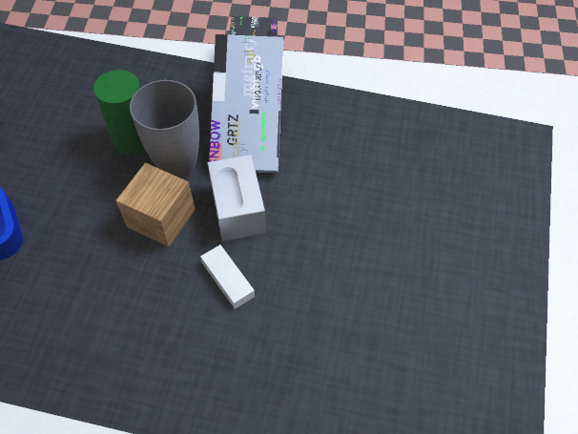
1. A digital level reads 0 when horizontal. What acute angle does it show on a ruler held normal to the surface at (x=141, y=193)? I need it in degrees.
90
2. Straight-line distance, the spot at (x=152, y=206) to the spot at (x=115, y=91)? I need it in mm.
116
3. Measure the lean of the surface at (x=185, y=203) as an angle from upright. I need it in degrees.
0
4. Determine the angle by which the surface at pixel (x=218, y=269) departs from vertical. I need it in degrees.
89
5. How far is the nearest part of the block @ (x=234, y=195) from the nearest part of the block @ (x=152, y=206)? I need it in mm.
19
